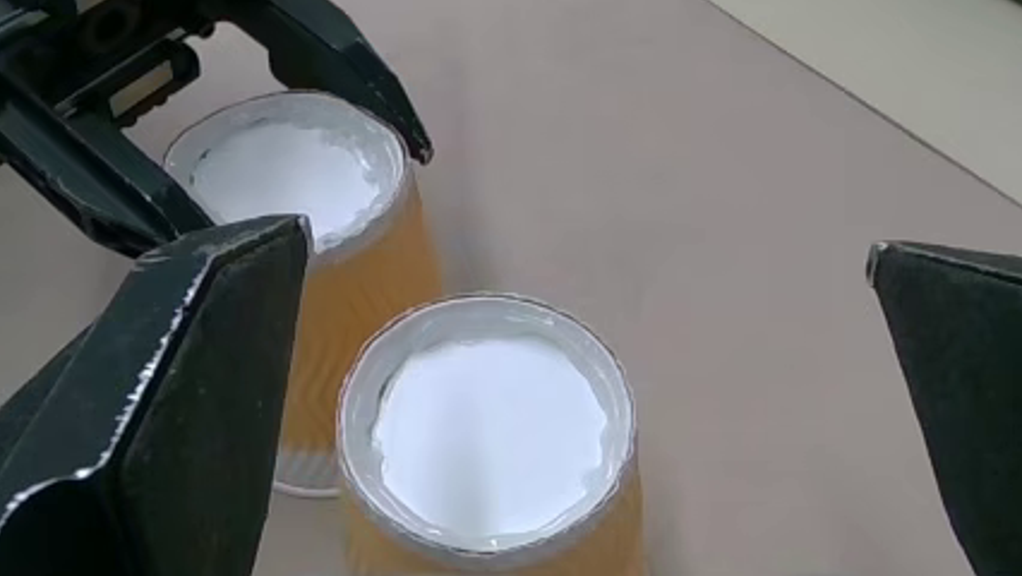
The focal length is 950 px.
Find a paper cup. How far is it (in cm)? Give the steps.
Location: (485, 409)
Edge pixels: (344, 489), (636, 471)
Size in the image = √((636 - 344)² + (489 - 471)²) = 293 px
Actual size ≈ 4.9 cm
Depth = focal length · actual size / size in the image = 950 · 4.9 / 293 = 15.9 cm
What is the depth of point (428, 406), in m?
0.17
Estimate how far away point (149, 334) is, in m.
0.07
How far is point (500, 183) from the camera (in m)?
0.32
